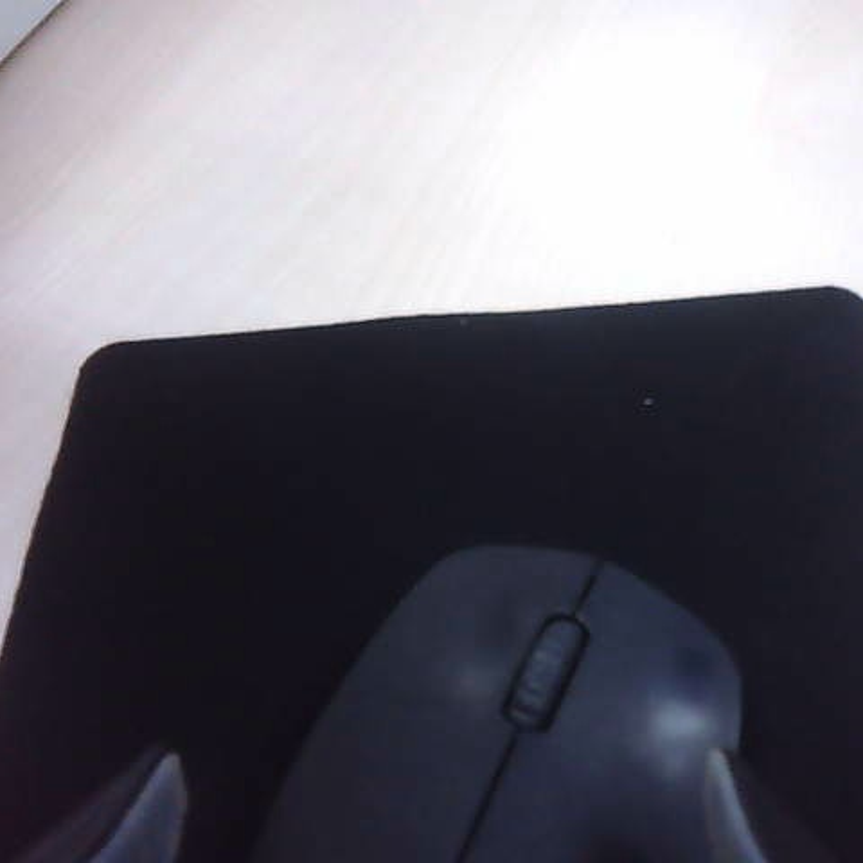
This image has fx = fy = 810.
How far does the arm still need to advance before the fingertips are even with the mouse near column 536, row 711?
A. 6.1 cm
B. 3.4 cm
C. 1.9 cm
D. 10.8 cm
C

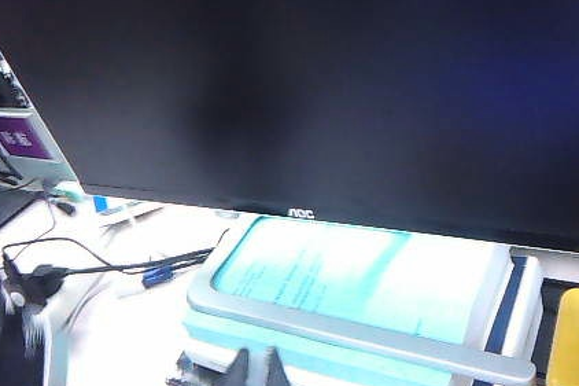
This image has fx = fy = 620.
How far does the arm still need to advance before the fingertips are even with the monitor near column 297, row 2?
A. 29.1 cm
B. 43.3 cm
A

